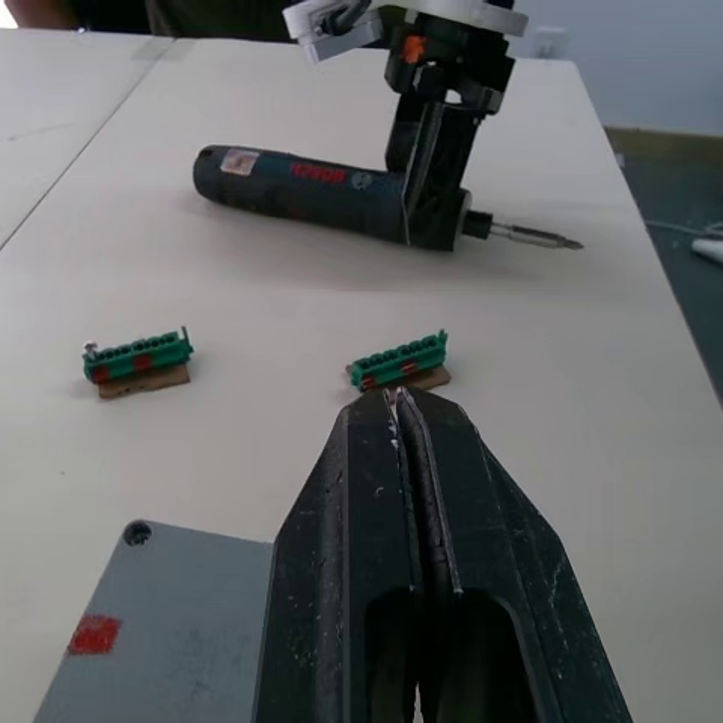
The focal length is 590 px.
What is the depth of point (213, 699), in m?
0.134
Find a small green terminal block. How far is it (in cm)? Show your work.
Position in the image: (377, 369)
Edge pixels: (352, 379), (444, 347)
Size in the image = √((444 - 352)² + (379 - 347)²) = 97 px
True size ≈ 4.5 cm
Distance = focal length · true size / size in the image = 590 · 4.5 / 97 = 27.4 cm
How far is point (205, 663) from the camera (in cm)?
13.8
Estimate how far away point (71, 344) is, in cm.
29.3
